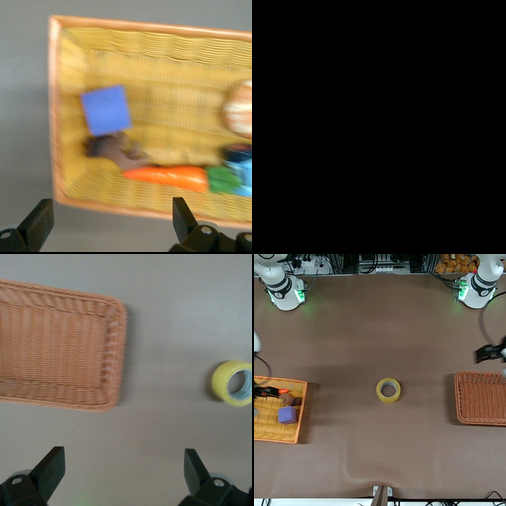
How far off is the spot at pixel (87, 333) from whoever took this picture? About 47.8 centimetres.
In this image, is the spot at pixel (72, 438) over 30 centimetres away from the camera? Yes.
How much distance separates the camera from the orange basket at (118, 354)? About 43.0 centimetres.
